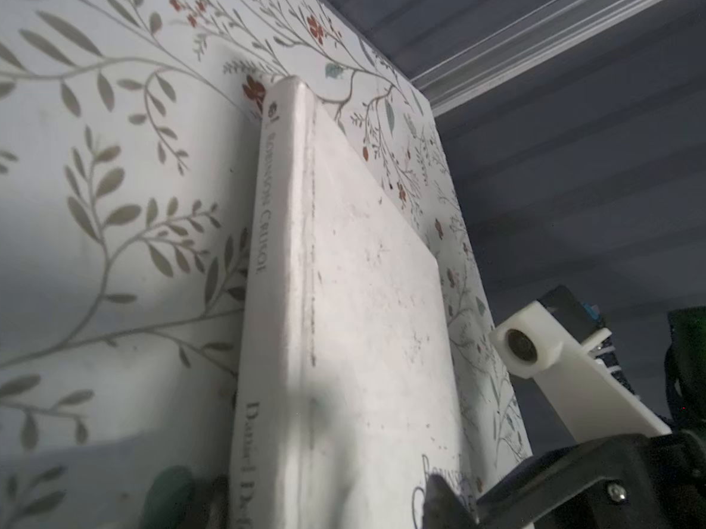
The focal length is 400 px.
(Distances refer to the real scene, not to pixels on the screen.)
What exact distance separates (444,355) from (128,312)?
16.7 centimetres

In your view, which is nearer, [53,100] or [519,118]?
[53,100]

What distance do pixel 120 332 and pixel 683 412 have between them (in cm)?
29.4

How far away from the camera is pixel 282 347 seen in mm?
93

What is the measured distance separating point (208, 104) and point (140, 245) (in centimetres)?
5.9

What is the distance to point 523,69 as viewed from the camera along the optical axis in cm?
46.2

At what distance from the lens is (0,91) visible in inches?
3.12

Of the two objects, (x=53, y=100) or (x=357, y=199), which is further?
(x=357, y=199)

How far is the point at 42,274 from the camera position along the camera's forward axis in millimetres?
78

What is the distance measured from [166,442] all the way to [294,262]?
51 millimetres

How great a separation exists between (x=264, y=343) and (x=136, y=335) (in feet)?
0.099

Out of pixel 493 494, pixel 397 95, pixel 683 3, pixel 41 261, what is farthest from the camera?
pixel 683 3

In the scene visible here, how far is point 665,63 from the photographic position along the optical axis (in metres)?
0.406

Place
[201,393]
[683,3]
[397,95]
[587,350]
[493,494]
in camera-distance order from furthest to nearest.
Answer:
[683,3], [397,95], [587,350], [493,494], [201,393]

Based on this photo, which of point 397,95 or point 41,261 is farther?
point 397,95

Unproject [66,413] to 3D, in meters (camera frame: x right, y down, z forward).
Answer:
(-0.057, 0.028, 0.075)

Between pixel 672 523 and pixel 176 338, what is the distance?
206 mm

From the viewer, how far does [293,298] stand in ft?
0.329

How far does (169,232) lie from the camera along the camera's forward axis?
4.22 inches

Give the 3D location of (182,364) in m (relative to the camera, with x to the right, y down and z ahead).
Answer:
(-0.044, 0.024, 0.100)

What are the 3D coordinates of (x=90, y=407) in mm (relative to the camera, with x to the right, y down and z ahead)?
(-55, 28, 79)

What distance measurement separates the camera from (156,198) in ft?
0.348

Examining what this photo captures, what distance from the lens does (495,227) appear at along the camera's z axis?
48.4 cm
